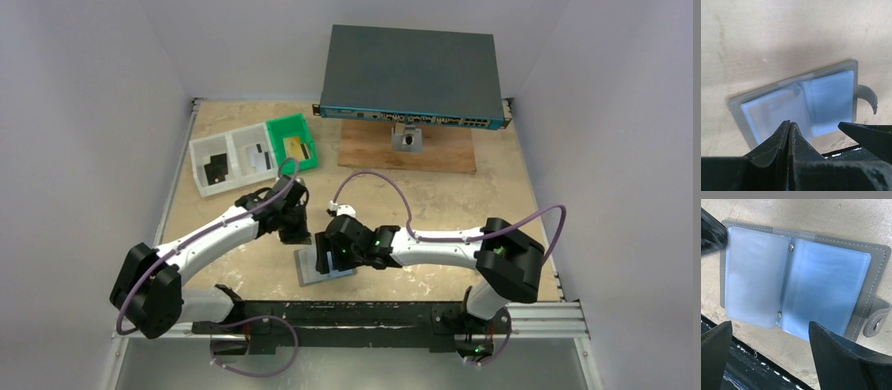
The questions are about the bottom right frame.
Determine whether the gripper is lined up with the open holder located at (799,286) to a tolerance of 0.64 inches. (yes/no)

No

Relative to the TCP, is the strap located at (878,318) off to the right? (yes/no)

Yes

